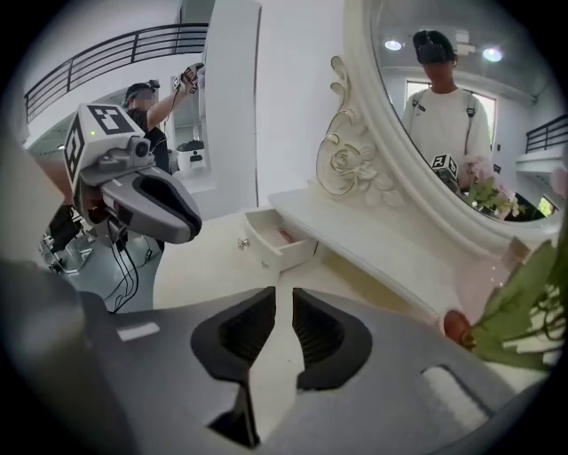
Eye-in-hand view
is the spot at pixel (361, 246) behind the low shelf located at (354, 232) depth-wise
No
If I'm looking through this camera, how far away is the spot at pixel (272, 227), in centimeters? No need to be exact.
35 cm
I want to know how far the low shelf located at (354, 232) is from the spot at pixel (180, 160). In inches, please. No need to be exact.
85 in
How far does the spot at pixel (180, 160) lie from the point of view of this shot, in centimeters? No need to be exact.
145 cm
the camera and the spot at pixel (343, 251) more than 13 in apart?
No
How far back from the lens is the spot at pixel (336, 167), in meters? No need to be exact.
0.25 m
